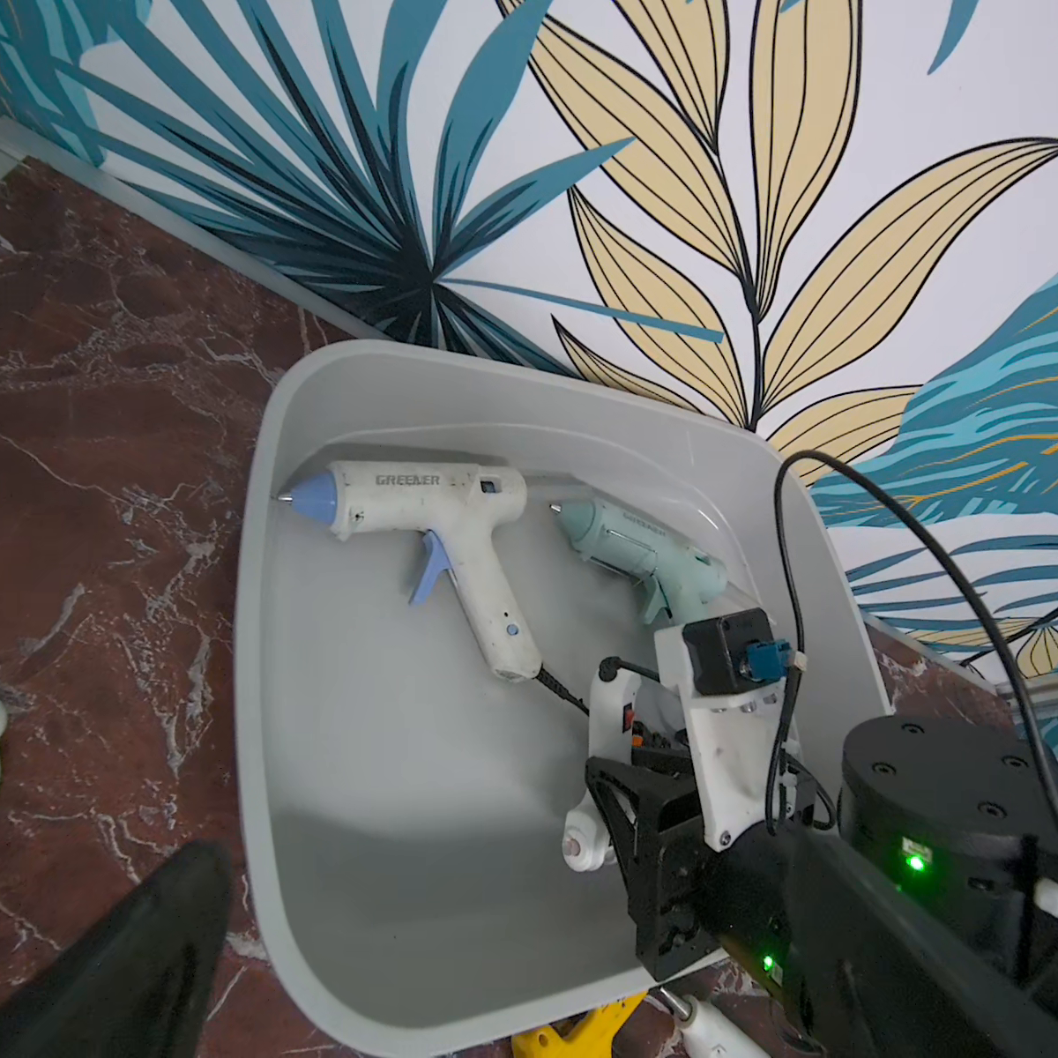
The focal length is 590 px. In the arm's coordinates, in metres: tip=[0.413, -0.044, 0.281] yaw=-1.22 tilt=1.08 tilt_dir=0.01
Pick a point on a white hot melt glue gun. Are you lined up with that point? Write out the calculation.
White hot melt glue gun: pixel (597, 733)
Where the gripper would land if lowered straight down: (268, 874)
Gap right in the image ≈ 0.178 m
Gap up in the image ≈ 0.069 m
Image right, in the arm's axes = (cos(yaw), sin(yaw)) = (cos(-1.22), sin(-1.22)) = (0.344, -0.939)
Image up, in the arm's axes = (-sin(yaw), cos(yaw)) = (0.939, 0.344)
Move = gap right × image right + gap up × image up = 0.178 × (0.344, -0.939) + 0.069 × (0.939, 0.344) = (0.126, -0.143) m
Goal = tip + move = (0.413, -0.044) + (0.126, -0.143) = (0.539, -0.187) m
Distance to move = √(0.126² + (-0.143)²) = 0.191 m
Lined up (within 0.02 m)? 0.191 ≥ 0.02, so no
